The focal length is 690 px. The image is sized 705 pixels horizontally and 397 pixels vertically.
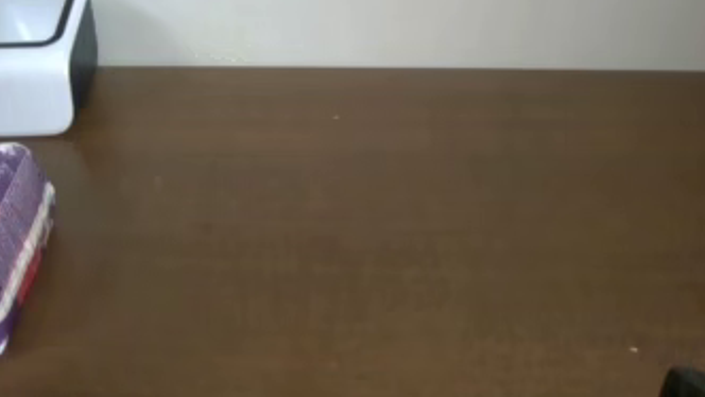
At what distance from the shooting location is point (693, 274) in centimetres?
39.0

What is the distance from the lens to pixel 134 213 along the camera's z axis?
0.426 meters

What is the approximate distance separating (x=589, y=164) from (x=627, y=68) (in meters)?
0.190

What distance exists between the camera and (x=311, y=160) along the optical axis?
0.486 meters

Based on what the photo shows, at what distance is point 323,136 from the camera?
51.4 centimetres

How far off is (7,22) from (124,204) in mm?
195

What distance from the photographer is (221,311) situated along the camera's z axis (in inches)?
14.00

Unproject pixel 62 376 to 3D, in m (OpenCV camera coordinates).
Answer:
(-0.134, 0.082, 0.316)

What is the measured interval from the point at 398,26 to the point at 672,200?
27.1 cm

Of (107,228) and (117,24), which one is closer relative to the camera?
(107,228)

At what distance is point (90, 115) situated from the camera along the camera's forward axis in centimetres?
53.9

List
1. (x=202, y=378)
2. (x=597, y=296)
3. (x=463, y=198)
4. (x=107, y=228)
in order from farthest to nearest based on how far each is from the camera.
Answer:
1. (x=463, y=198)
2. (x=107, y=228)
3. (x=597, y=296)
4. (x=202, y=378)

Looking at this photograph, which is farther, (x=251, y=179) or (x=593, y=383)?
(x=251, y=179)

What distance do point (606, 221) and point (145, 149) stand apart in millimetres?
315

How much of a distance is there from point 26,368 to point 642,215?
0.358m

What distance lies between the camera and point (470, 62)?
0.625 metres

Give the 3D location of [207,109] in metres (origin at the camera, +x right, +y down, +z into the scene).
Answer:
(-0.118, -0.073, 0.549)

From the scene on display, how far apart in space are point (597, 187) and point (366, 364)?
8.63 inches

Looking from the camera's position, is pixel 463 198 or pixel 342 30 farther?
pixel 342 30

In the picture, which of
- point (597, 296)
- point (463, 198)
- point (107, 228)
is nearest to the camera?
point (597, 296)

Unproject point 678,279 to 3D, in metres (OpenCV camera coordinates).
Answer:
(0.176, 0.043, 0.387)

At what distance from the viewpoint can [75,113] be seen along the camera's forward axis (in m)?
0.507

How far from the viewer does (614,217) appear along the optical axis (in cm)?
43.4
